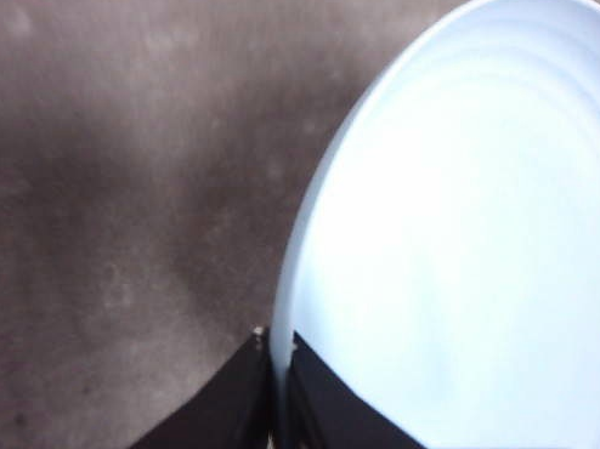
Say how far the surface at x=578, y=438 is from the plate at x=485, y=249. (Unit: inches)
3.5
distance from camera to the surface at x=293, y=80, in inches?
13.0
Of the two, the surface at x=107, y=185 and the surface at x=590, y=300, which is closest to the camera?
surface at x=590, y=300
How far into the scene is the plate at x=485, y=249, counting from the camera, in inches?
7.7
